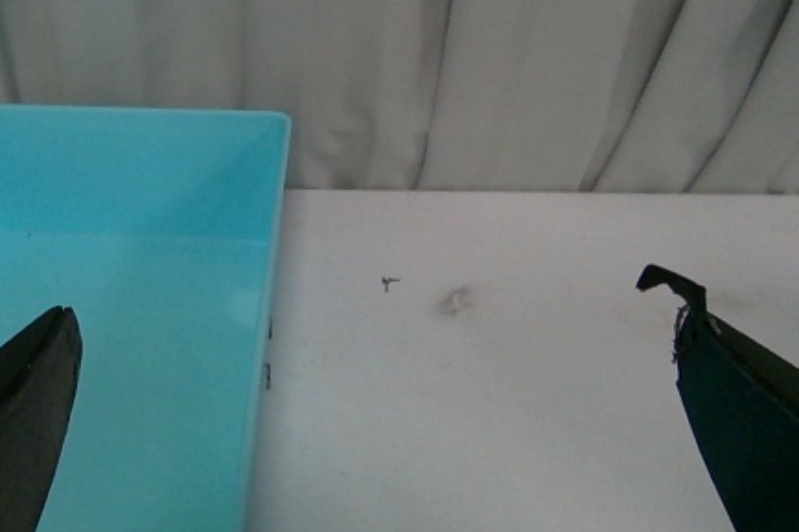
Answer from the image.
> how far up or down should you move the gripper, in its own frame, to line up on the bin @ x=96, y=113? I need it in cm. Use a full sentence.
The up/down offset of the bin @ x=96, y=113 from the tool axis, in the gripper's own frame, is 14.5 cm down.
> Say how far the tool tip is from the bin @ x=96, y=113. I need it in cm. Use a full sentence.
Measured at the fingertips, my distance to the bin @ x=96, y=113 is 40.7 cm.
